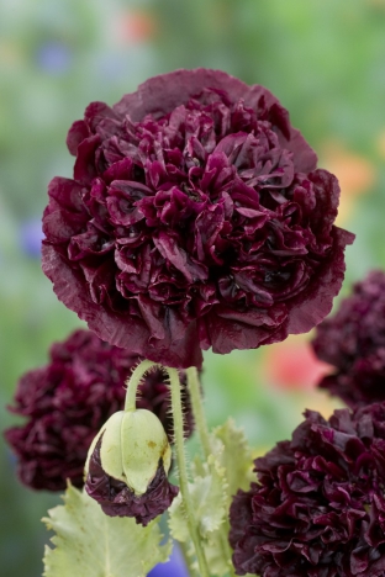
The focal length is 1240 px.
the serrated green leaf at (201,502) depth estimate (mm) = 434
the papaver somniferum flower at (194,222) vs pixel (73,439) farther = pixel (73,439)
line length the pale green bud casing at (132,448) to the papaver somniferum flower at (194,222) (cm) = 7.4
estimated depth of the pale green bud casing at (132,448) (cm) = 39.0
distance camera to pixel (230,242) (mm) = 381
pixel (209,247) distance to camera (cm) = 37.8
